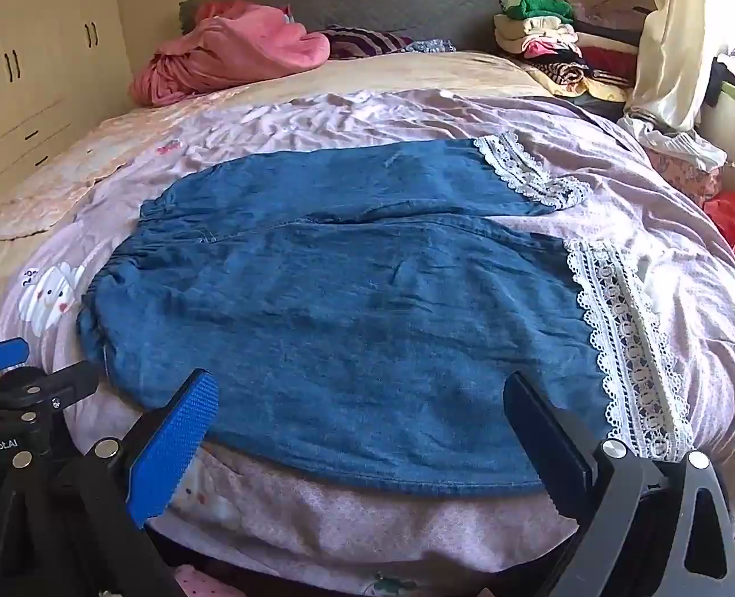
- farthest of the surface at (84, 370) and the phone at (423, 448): Phone not visible
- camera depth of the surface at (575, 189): 0.332 meters
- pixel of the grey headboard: (364, 2)
